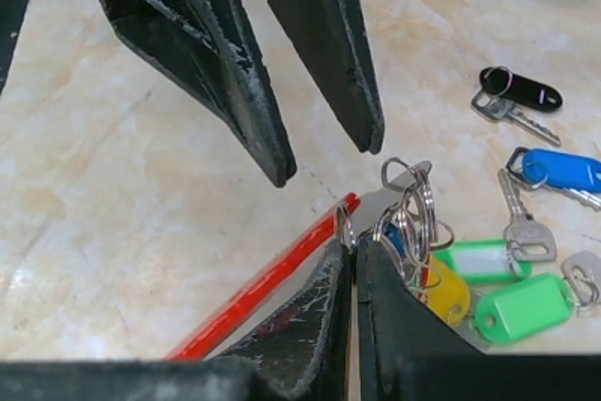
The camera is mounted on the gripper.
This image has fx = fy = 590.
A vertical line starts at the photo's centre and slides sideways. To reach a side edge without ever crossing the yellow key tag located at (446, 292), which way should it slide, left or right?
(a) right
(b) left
(b)
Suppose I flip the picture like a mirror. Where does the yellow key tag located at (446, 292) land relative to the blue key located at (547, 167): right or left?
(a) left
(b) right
(b)
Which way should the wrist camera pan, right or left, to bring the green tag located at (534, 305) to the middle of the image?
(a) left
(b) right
(b)
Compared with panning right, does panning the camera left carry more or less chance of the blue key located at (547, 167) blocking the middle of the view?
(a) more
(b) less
(b)
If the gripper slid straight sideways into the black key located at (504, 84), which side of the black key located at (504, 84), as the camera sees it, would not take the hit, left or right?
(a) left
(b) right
(b)
